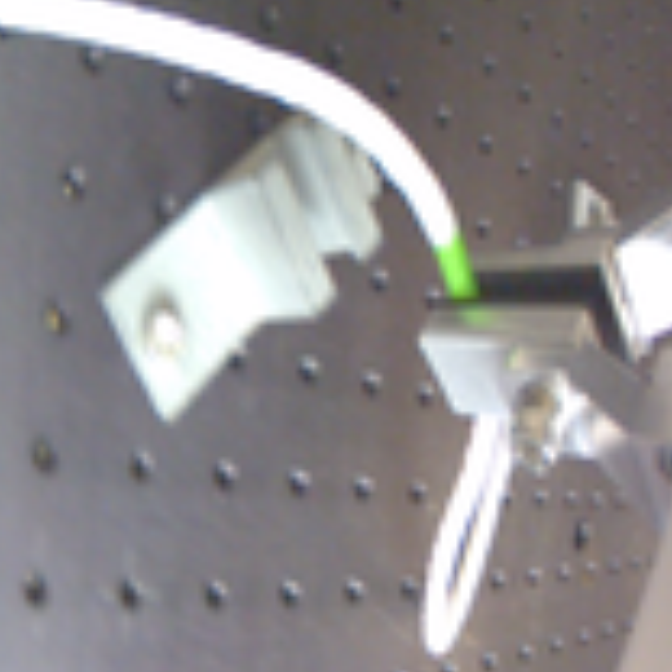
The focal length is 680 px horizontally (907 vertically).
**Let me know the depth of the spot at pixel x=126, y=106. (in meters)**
0.166m

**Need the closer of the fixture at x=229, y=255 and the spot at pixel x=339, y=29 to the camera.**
The fixture at x=229, y=255

